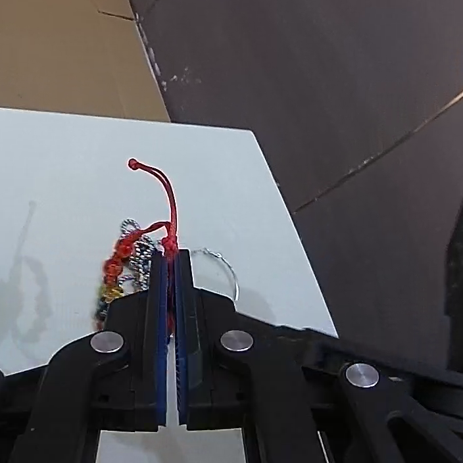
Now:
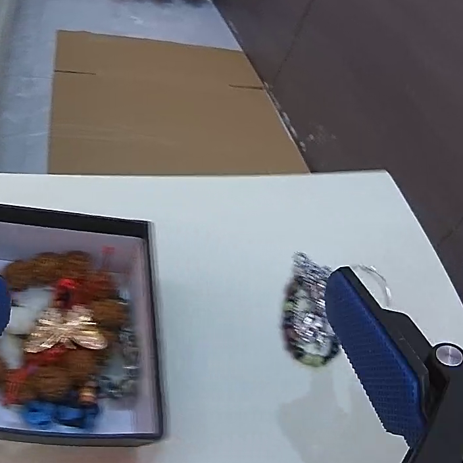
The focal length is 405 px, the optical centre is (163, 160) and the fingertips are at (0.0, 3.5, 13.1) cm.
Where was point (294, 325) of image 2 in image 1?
[109, 315]
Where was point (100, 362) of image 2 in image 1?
out of view
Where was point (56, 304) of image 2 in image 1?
out of view
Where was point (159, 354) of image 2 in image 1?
out of view
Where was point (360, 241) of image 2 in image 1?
[211, 213]
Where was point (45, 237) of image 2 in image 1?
out of view
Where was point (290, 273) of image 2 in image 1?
[114, 246]
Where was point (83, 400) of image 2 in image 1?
out of view
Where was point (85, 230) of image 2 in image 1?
out of view
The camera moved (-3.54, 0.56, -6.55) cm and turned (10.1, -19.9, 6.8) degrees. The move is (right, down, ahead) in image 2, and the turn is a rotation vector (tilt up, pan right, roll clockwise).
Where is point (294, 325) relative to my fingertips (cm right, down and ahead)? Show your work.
In image 1: (109, 315)
Lens distortion: too large to triangulate
Depth by eye ≈ 25.6 cm
Right of the camera ≈ 9.1 cm
Down from the camera ≈ 11.5 cm
Offset = (right, down, depth) - fingertips = (9.1, 11.5, 25.6) - (0.0, 3.5, 13.1) = (9.1, 8.0, 12.5) cm
Would closing now pinch that exact spot? no
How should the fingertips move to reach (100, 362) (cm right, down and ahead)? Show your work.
In image 1: out of view, so can't triangulate
Depth by eye ≈ 19.2 cm
Right of the camera ≈ -3.3 cm
Down from the camera ≈ 10.6 cm
Offset = (right, down, depth) - fingertips = (-3.3, 10.6, 19.2) - (0.0, 3.5, 13.1) = (-3.3, 7.1, 6.1) cm
Would closing now pinch that exact spot? no
